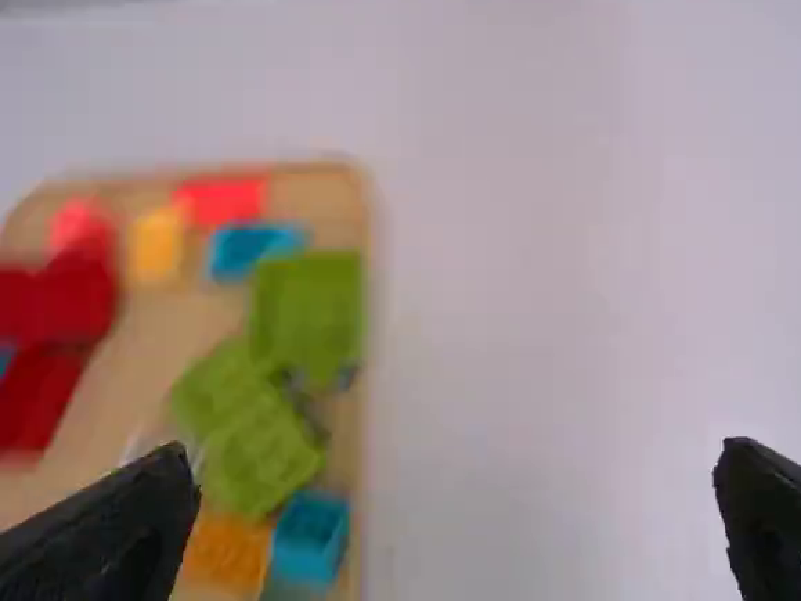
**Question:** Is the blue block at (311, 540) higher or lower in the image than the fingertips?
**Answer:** lower

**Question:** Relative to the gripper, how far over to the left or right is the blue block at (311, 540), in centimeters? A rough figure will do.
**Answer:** left: 7 centimeters

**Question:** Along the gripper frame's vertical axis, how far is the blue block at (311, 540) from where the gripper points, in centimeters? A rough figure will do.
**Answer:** down: 17 centimeters

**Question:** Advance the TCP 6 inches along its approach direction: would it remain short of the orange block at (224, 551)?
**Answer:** no

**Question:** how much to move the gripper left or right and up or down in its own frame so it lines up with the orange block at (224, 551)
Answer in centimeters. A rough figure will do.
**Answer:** left: 12 centimeters, down: 17 centimeters

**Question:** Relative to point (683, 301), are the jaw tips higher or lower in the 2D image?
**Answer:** lower

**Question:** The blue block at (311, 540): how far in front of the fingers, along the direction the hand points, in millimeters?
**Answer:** 115 millimeters

